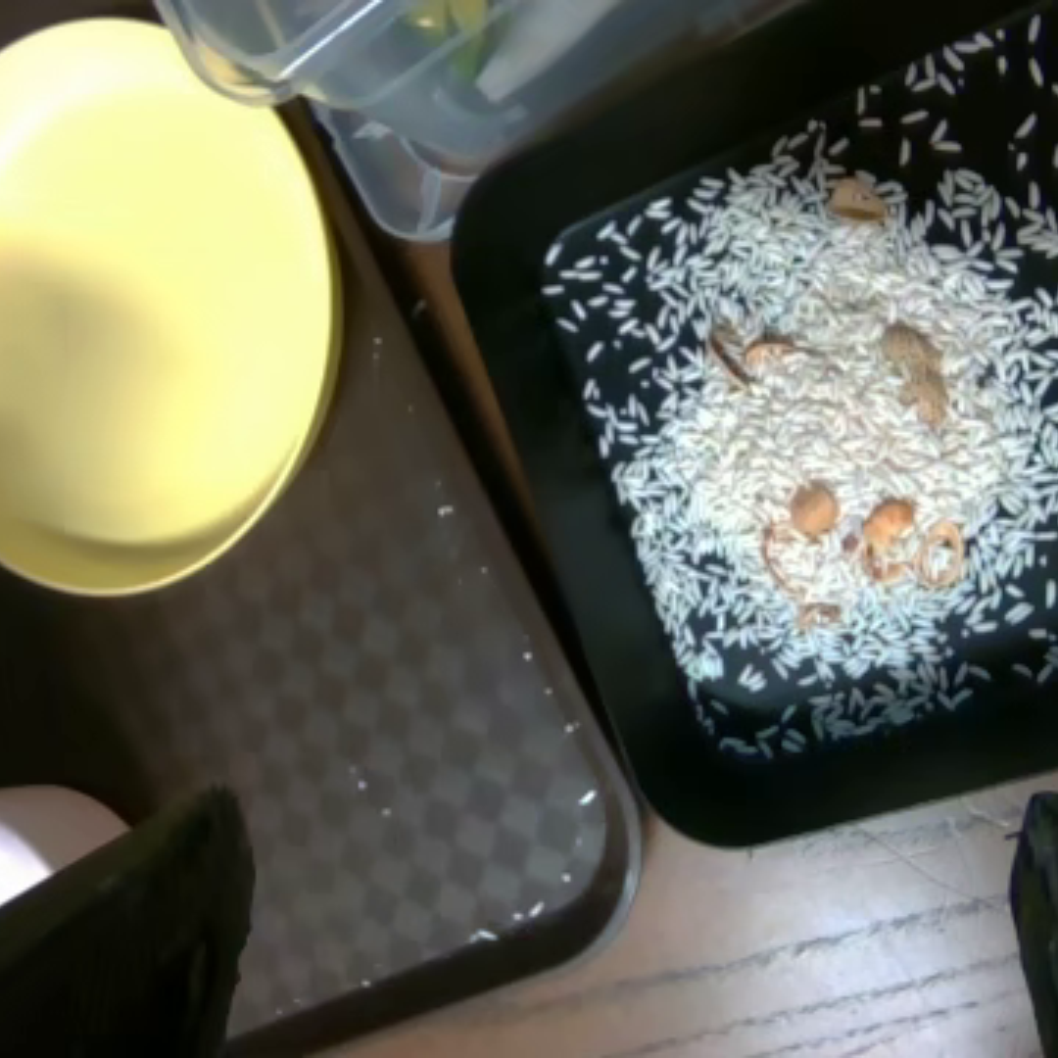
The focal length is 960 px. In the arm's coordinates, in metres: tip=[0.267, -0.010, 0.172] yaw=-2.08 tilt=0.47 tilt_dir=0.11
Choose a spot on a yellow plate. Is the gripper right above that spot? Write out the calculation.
Yellow plate: pixel (110, 310)
Spot straight below the gripper: (809, 620)
Offset right in the picture ≈ -0.240 m
Offset up in the picture ≈ 0.098 m
Picture right, in the arm's axes = (cos(yaw), sin(yaw)) = (cos(-2.08), sin(-2.08)) = (-0.487, -0.873)
Picture up, in the arm's axes = (-sin(yaw), cos(yaw)) = (0.873, -0.487)
Move = offset right * picture right + offset up * picture up = -0.240 * (-0.487, -0.873) + 0.098 * (0.873, -0.487) = (0.202, 0.162) m
Goal = tip + move = (0.267, -0.010) + (0.202, 0.162) = (0.469, 0.152) m
Distance to move = sqrt(0.202^2 + 0.162^2) = 0.259 m
Lined up (within 0.02 m)? 0.259 >= 0.02, so no
